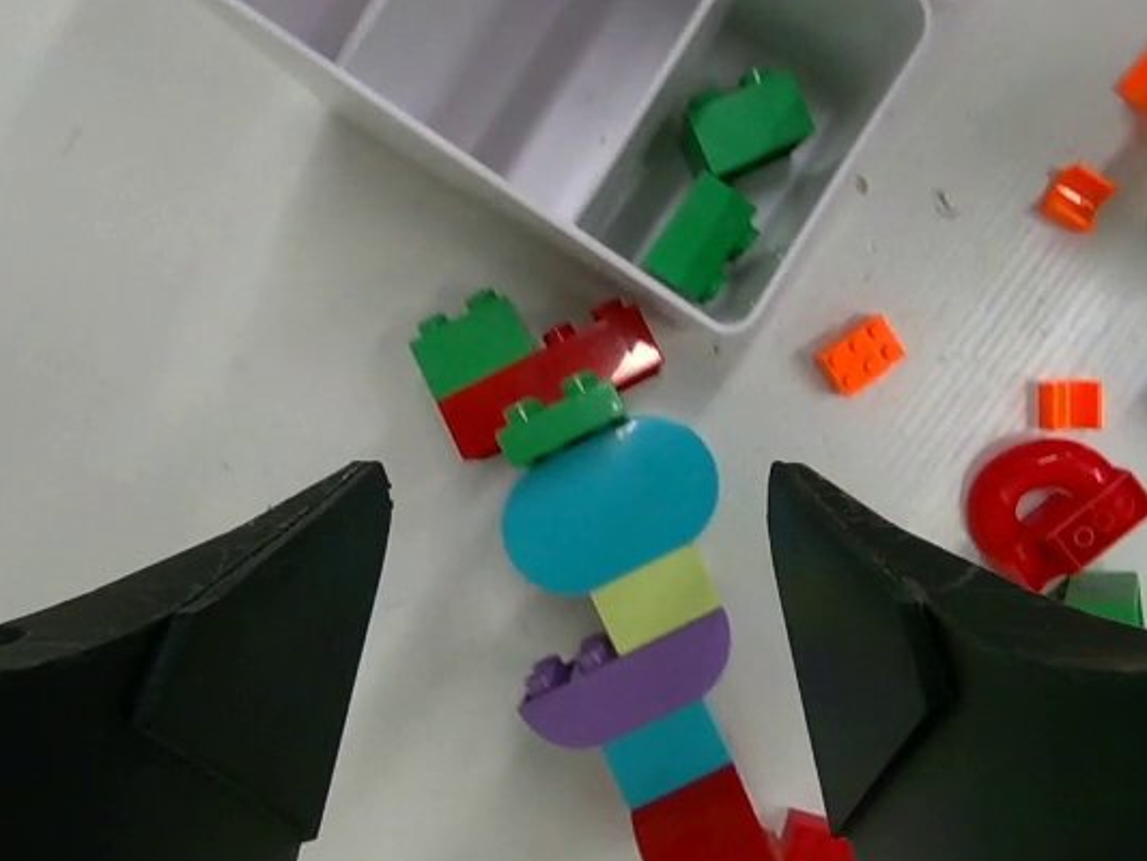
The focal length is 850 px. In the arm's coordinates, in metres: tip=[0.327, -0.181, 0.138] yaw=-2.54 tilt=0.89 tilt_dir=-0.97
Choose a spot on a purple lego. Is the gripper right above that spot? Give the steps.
Purple lego: at (614, 694)
Spot straight below the gripper: (585, 447)
Error right in the image ≈ 0.008 m
Error up in the image ≈ -0.068 m
Image right, in the arm's axes = (cos(yaw), sin(yaw)) = (cos(-2.54), sin(-2.54)) = (-0.824, -0.566)
Image up, in the arm's axes = (-sin(yaw), cos(yaw)) = (0.566, -0.824)
Move = error right × image right + error up × image up = 0.008 × (-0.824, -0.566) + (-0.068) × (0.566, -0.824) = (-0.045, 0.052) m
New position = tip + move = (0.327, -0.181) + (-0.045, 0.052) = (0.282, -0.129) m
Distance to move = √((-0.045)² + 0.052²) = 0.069 m
Lined up (within 0.02 m)? 0.069 ≥ 0.02, so no
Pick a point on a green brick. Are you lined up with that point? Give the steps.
Green brick: at (743, 128)
Spot straight below the gripper: (585, 447)
Error right in the image ≈ 0.045 m
Error up in the image ≈ 0.089 m
Image right, in the arm's axes = (cos(yaw), sin(yaw)) = (cos(-2.54), sin(-2.54)) = (-0.824, -0.566)
Image up, in the arm's axes = (-sin(yaw), cos(yaw)) = (0.566, -0.824)
Move = error right × image right + error up × image up = 0.045 × (-0.824, -0.566) + 0.089 × (0.566, -0.824) = (0.013, -0.099) m
New position = tip + move = (0.327, -0.181) + (0.013, -0.099) = (0.340, -0.280) m
Distance to move = √(0.013² + (-0.099)²) = 0.100 m
Lined up (within 0.02 m)? 0.100 ≥ 0.02, so no
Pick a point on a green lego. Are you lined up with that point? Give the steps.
Green lego: at (461, 349)
Spot straight below the gripper: (585, 447)
Error right in the image ≈ -0.035 m
Error up in the image ≈ 0.027 m
Image right, in the arm's axes = (cos(yaw), sin(yaw)) = (cos(-2.54), sin(-2.54)) = (-0.824, -0.566)
Image up, in the arm's axes = (-sin(yaw), cos(yaw)) = (0.566, -0.824)
Move = error right × image right + error up × image up = -0.035 × (-0.824, -0.566) + 0.027 × (0.566, -0.824) = (0.044, -0.002) m
New position = tip + move = (0.327, -0.181) + (0.044, -0.002) = (0.371, -0.183) m
Distance to move = √(0.044² + (-0.002)²) = 0.044 m
Lined up (within 0.02 m)? 0.044 ≥ 0.02, so no
